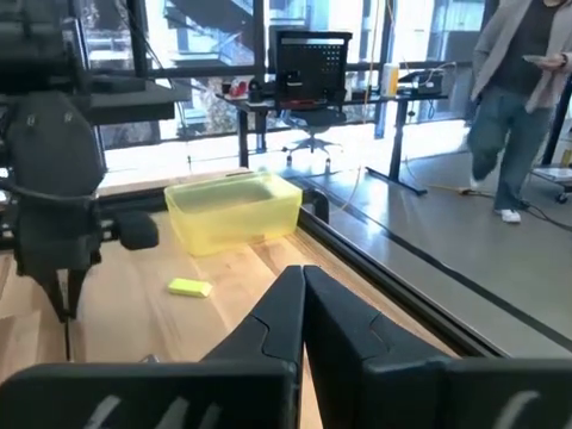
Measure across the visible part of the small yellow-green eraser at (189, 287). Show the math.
True span: about 5.2 cm
Opposite edges: (168, 284), (210, 290)
Apparent span = sqrt((210 - 168)^2 + (290 - 284)^2) = 42 px
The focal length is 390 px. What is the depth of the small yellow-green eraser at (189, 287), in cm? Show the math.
Depth = focal length * true span / apparent span = 390 * 5.2 / 42 = 48.3 cm
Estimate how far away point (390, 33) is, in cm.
417.3
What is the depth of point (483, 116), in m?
2.49
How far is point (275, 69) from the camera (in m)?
2.21
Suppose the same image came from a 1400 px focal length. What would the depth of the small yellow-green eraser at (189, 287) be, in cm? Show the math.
Depth = focal length * true span / apparent span = 1400 * 5.2 / 42 = 173.3 cm
